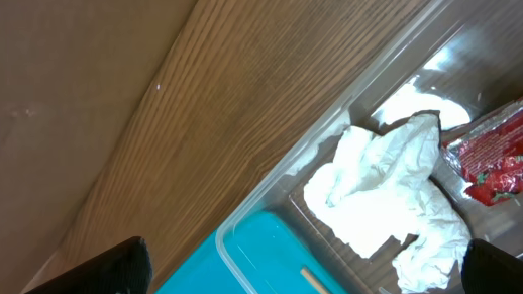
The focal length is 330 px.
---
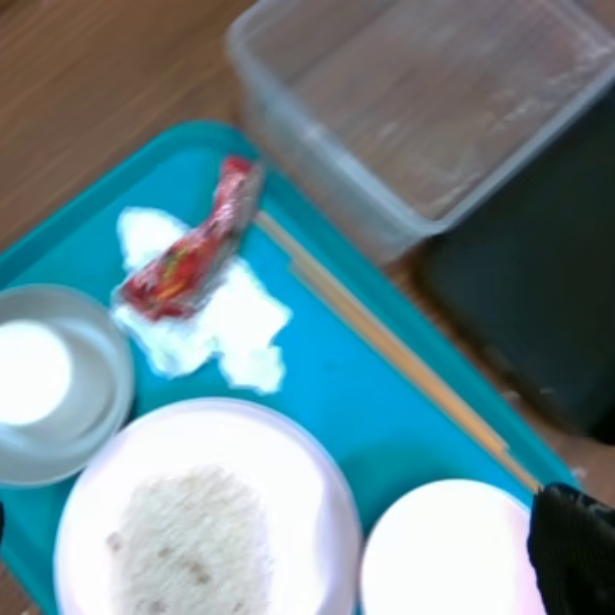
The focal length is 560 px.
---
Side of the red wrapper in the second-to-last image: right.
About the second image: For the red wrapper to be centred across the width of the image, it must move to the right.
